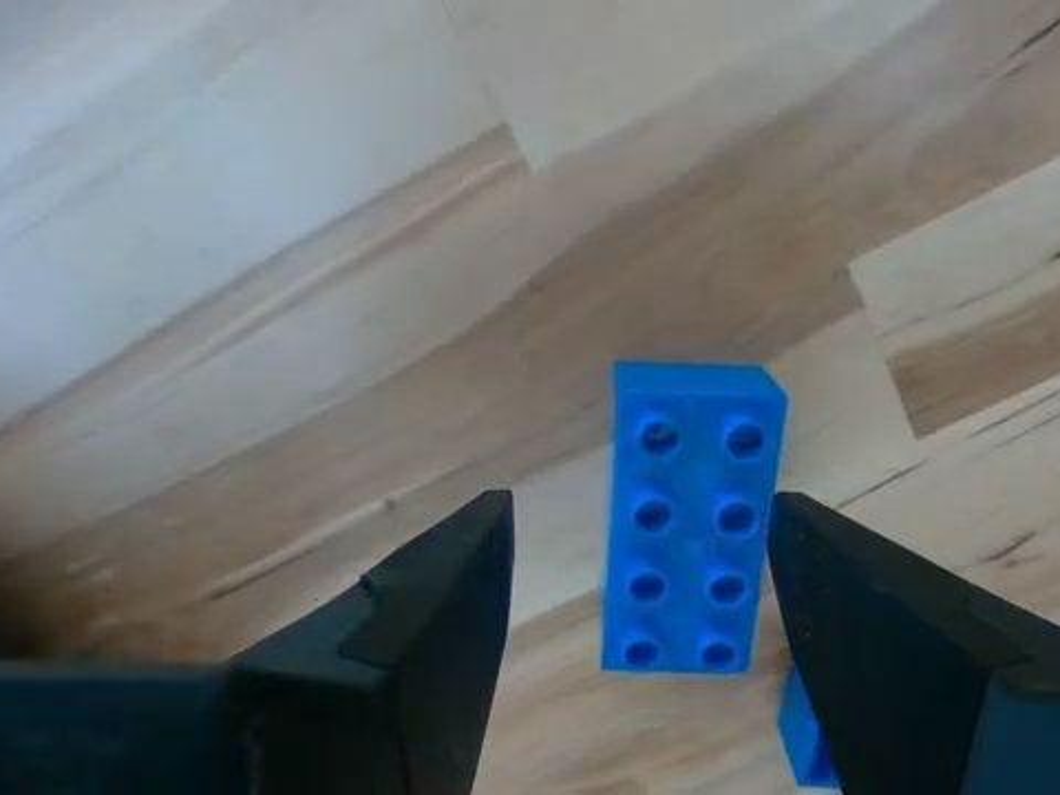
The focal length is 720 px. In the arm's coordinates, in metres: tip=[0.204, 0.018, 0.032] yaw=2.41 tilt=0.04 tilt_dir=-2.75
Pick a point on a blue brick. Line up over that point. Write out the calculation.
Blue brick: at (692, 513)
Spot straight below the gripper: (643, 480)
Error right in the image ≈ 0.010 m
Error up in the image ≈ -0.008 m
Image right, in the arm's axes = (cos(yaw), sin(yaw)) = (cos(2.41), sin(2.41)) = (-0.744, 0.668)
Image up, in the arm's axes = (-sin(yaw), cos(yaw)) = (-0.668, -0.744)
Move = error right * image right + error up * image up = 0.010 * (-0.744, 0.668) + (-0.008) * (-0.668, -0.744) = (-0.002, 0.013) m
New position = tip + move = (0.204, 0.018) + (-0.002, 0.013) = (0.202, 0.031) m
Distance to move = sqrt((-0.002)^2 + 0.013^2) = 0.013 m
Lined up before the move (within 0.02 m)? 0.013 < 0.02, so yes
